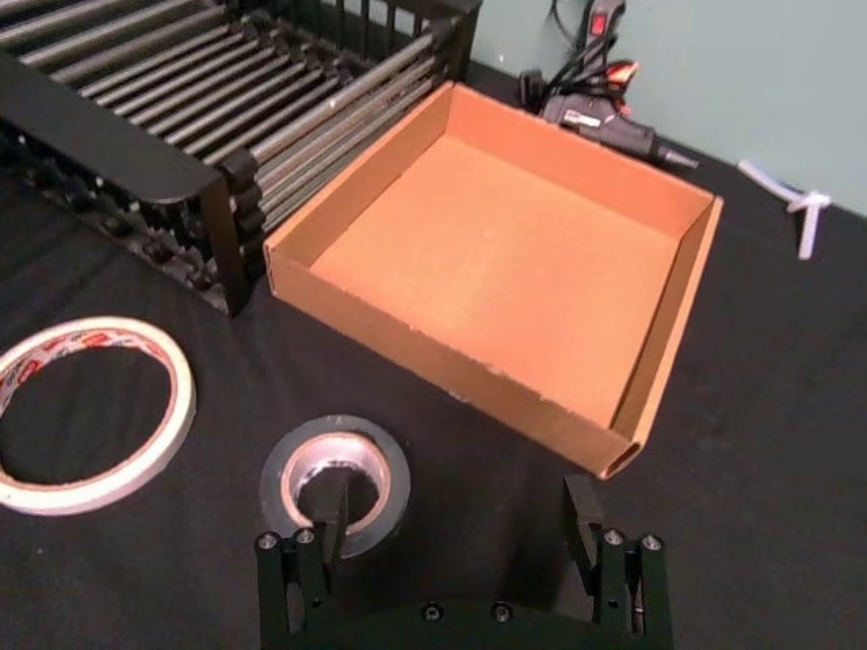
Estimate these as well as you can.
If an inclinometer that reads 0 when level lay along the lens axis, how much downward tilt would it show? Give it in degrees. 53
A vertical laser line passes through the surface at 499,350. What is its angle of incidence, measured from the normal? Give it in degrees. 1
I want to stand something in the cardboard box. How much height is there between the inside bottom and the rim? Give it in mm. 38
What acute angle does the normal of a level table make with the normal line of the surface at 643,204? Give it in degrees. 87
